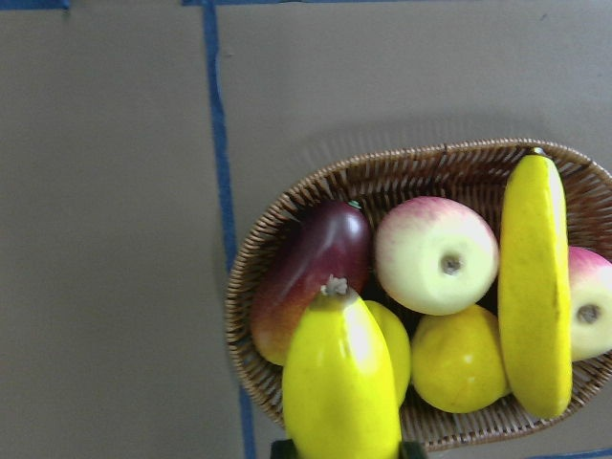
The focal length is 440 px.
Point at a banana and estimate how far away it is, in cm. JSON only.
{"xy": [534, 274], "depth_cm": 27.1}
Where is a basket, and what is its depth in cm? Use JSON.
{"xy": [466, 172], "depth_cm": 32.0}
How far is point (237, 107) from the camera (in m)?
0.32
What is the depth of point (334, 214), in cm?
28.5
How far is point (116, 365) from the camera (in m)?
0.35
